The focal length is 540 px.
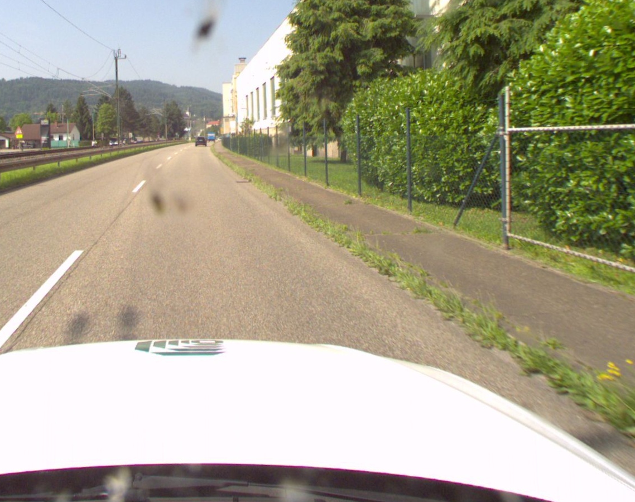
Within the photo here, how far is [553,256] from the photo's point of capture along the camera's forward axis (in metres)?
7.15

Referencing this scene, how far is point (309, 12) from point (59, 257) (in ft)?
44.4

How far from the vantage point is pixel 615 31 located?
20.9 ft

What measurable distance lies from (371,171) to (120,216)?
6.06 meters

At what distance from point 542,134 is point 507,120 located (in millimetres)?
668

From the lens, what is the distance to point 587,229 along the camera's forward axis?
730 cm

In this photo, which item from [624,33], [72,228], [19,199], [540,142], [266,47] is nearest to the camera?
[624,33]

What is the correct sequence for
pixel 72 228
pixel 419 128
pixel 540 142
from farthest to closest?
pixel 419 128, pixel 72 228, pixel 540 142

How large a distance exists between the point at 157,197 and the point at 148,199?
0.56 m

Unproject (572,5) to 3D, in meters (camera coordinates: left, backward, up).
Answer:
(-3.10, -7.38, 3.06)

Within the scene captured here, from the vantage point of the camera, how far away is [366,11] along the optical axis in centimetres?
1893

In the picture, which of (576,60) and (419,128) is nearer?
(576,60)

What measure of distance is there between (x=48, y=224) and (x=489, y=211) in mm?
7738

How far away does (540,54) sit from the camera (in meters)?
7.12

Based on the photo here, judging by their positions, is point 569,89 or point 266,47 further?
point 266,47

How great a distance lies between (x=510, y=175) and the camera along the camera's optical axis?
8.39 m

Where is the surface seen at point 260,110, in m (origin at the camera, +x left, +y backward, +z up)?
(6.51, -61.90, 15.85)

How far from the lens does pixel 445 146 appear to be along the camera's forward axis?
33.8ft

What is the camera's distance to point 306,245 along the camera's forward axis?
7.95 metres

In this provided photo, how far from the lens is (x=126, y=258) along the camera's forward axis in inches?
262

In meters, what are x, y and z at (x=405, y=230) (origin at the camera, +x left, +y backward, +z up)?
(-1.17, -8.62, 0.33)

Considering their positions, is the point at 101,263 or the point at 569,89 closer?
the point at 101,263

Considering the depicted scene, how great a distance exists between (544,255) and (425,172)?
4.08 metres
